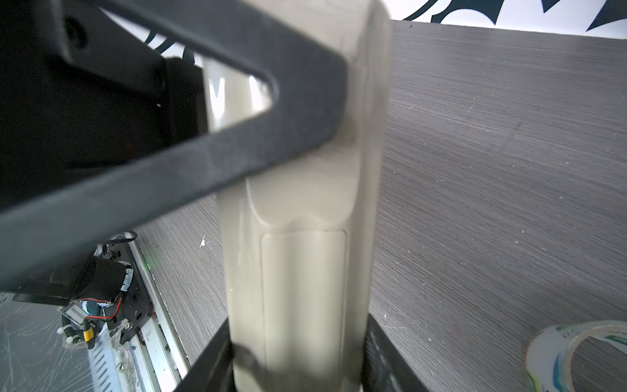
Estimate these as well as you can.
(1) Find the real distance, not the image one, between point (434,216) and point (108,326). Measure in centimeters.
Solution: About 51.6 centimeters.
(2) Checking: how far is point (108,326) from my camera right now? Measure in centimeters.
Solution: 35.6 centimeters, roughly.
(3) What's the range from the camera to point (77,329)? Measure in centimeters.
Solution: 38.0 centimeters, roughly.
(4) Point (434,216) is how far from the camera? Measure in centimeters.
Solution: Roughly 28.1 centimeters from the viewpoint.
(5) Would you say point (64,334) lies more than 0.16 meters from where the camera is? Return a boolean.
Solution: true
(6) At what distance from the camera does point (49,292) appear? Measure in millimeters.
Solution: 293 millimeters or so.
